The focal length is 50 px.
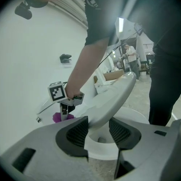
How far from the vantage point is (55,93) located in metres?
0.198

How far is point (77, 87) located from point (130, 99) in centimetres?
118.9

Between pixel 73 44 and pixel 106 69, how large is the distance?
6.507 feet

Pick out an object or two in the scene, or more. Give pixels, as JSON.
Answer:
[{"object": "bowl", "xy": [131, 116]}]

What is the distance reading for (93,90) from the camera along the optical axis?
4.655 feet

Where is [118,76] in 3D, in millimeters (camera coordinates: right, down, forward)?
(653, -327, 1147)

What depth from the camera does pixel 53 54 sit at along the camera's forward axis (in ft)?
2.033

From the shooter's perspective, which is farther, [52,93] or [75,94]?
[75,94]

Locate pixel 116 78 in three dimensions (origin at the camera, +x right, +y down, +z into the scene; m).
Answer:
(0.613, -0.288, 1.183)

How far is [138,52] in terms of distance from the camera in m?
2.322

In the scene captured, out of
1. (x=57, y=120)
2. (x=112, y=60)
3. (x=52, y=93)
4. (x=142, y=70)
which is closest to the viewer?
(x=52, y=93)

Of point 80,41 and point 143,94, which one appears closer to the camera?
point 143,94

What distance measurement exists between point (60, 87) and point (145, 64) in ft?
12.717

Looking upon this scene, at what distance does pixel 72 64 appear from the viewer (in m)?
0.905

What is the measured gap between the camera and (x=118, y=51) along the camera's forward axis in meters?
3.781

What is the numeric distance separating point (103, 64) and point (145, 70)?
2.382 meters

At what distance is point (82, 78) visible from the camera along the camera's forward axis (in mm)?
230

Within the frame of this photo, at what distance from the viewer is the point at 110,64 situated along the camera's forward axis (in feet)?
13.506
